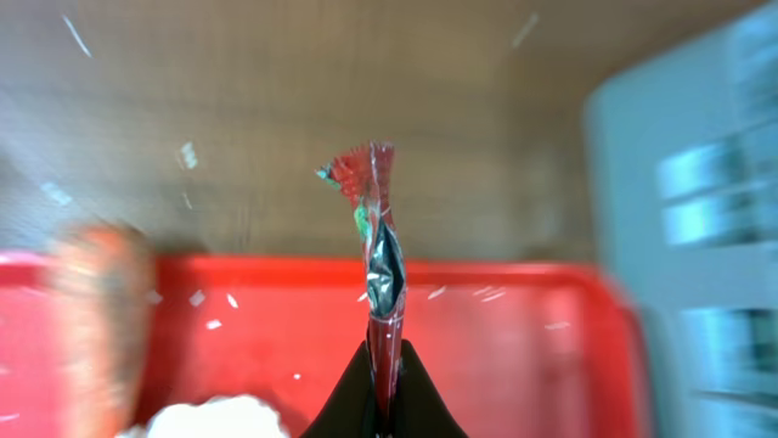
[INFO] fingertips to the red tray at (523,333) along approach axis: 12.6 centimeters.
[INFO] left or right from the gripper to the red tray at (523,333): Right.
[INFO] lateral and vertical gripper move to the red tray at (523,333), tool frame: 8.7 centimeters right, 10.6 centimeters down.
